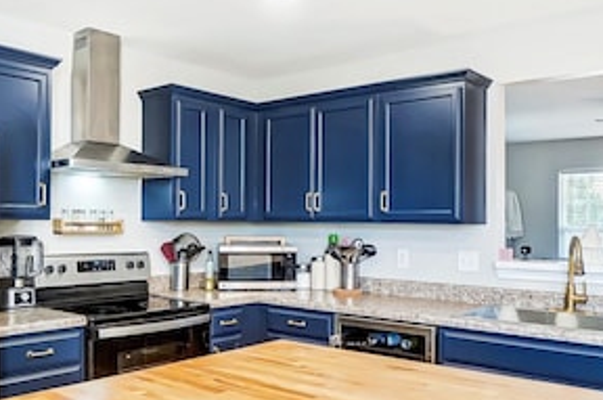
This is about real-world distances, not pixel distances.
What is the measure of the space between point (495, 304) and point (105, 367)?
7.30 feet

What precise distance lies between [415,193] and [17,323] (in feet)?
7.48

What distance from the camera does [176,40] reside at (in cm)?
377

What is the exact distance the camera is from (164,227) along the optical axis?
4.09 metres

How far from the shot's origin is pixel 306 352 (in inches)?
83.5

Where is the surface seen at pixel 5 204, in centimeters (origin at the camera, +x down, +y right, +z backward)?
(3, -149, -299)

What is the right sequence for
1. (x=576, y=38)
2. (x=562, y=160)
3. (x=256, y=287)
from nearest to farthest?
1. (x=576, y=38)
2. (x=256, y=287)
3. (x=562, y=160)

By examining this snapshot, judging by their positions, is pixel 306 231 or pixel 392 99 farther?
pixel 306 231

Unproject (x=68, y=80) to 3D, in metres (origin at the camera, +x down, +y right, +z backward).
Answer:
(-0.70, -1.39, -3.58)

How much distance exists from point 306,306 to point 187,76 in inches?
74.2

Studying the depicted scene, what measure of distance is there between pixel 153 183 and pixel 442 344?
6.79 ft

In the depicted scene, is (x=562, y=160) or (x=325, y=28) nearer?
(x=325, y=28)

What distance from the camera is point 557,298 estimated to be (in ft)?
11.1

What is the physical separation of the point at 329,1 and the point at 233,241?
1763 mm

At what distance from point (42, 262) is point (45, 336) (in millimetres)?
729

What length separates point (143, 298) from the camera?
3.77m

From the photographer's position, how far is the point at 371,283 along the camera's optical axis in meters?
4.15

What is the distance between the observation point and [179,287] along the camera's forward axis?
13.2 feet

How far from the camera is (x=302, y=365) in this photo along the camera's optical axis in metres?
1.92

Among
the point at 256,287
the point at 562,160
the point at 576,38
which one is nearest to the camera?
the point at 576,38

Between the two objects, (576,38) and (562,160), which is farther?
(562,160)

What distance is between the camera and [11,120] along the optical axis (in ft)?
10.0

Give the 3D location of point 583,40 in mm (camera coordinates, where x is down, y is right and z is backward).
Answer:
(-857, 1527, -3400)
